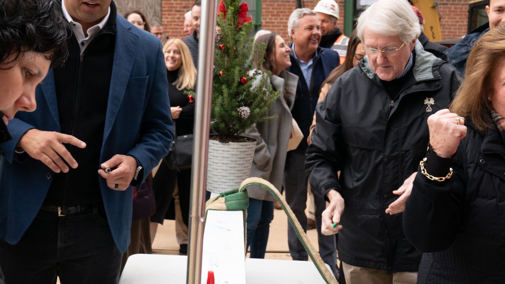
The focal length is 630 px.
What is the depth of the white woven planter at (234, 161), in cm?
345.5
